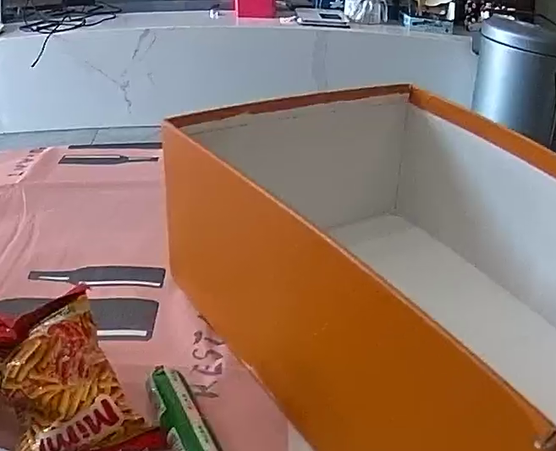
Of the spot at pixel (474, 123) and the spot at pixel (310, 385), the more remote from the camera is the spot at pixel (474, 123).
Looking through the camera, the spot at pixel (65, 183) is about fifty-seven centimetres away.
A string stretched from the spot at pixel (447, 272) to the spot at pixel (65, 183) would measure thirty-four centimetres.
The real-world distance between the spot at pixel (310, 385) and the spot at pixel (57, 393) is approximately twelve centimetres.
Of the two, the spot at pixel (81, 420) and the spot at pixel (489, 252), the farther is the spot at pixel (489, 252).
